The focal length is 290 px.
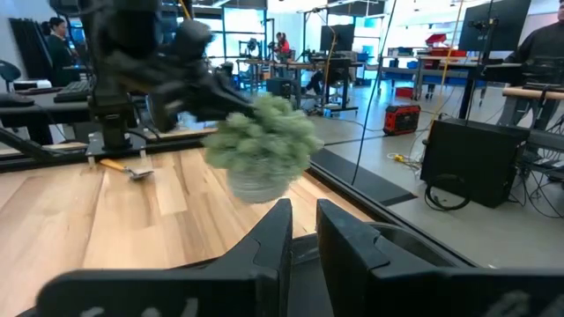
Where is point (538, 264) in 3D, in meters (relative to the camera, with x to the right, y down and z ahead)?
(1.448, 0.582, 1.578)

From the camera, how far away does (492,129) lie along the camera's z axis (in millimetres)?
2076

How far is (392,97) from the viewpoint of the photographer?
15.155ft

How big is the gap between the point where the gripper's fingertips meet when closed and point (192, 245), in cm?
31.5

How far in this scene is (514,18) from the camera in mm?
2637

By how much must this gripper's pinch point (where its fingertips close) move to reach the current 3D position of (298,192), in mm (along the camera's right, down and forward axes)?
(24, 41, 425)

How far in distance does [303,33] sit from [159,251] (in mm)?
5195

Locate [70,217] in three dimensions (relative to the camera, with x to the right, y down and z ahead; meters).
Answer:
(-0.324, 0.089, 0.437)

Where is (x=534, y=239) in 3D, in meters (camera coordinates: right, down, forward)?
(1.610, 0.503, 1.783)

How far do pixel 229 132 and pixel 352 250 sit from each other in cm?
32.1

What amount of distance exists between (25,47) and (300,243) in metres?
4.755

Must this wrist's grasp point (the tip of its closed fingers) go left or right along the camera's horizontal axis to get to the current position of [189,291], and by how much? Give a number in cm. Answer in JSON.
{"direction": "left", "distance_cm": 2.1}

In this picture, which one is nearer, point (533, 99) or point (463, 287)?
point (463, 287)

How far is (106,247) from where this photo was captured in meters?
0.371

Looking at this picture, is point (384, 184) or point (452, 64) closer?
point (384, 184)

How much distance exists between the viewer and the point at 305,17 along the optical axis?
486.2 centimetres

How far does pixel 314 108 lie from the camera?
4632 millimetres

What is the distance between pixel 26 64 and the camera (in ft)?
11.710

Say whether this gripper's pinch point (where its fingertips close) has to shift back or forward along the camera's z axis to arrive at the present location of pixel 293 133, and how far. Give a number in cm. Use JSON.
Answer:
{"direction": "forward", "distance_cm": 25.5}

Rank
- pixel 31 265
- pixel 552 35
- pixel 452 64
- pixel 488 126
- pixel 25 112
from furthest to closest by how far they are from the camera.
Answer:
pixel 452 64 > pixel 552 35 > pixel 488 126 > pixel 25 112 > pixel 31 265

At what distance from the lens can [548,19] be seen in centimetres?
259.1

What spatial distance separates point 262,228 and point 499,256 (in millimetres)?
2075

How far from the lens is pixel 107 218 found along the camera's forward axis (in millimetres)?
436

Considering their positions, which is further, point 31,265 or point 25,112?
point 25,112

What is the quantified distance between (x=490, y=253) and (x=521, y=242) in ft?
0.949

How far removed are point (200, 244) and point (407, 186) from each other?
2.412m

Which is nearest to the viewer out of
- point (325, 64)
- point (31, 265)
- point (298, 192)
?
point (31, 265)
